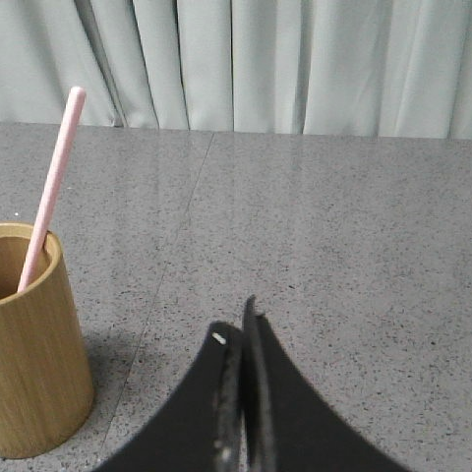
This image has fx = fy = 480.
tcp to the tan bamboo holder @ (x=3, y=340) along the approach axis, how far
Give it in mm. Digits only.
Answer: 123
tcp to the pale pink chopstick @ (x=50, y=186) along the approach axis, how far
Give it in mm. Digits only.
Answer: 173
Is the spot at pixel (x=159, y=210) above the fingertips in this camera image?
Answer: yes
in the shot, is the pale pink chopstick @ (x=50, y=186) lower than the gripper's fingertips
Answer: no
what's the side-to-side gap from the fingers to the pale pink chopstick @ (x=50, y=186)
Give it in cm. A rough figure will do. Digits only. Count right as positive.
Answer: -11
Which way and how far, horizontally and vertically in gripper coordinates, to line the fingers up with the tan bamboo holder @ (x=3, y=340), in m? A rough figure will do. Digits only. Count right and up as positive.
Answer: [-0.13, -0.08]
